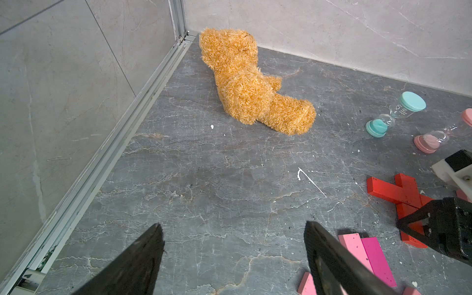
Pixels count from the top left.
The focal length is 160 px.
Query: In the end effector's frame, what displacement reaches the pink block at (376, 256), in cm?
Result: 21.8 cm to the right, 17.5 cm down, 8.9 cm forward
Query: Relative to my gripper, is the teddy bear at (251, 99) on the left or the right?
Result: right
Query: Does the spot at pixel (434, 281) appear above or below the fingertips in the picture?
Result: below
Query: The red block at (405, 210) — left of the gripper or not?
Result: no
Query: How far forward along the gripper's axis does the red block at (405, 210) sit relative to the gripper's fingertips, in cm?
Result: ~14.9 cm
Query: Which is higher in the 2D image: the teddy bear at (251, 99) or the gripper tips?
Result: the teddy bear at (251, 99)
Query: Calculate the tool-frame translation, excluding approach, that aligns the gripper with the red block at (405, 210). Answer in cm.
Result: 30.7 cm to the right, 14.9 cm down
